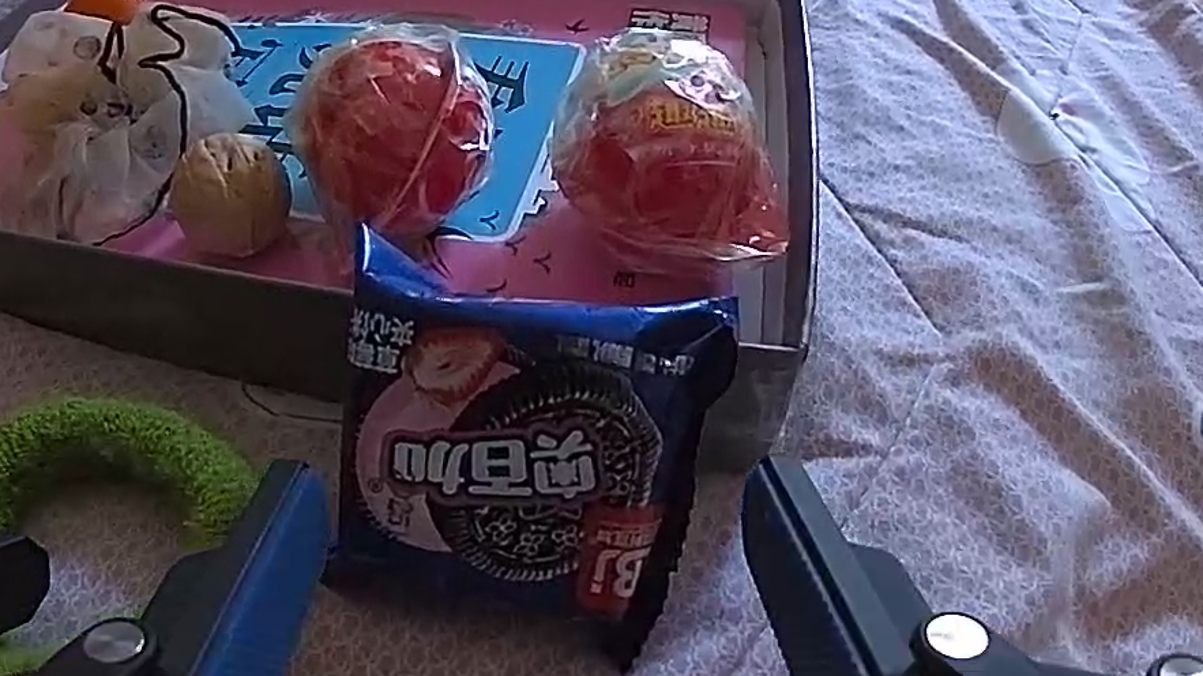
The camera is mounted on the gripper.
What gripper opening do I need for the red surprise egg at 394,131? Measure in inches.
approx. 1.8in
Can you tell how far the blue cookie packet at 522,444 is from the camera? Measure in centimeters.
approx. 13.3cm
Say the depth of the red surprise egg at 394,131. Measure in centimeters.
approx. 18.7cm
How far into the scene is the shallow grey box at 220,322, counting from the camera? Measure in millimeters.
approx. 176mm
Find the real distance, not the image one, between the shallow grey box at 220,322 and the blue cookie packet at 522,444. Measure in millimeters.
approx. 82mm
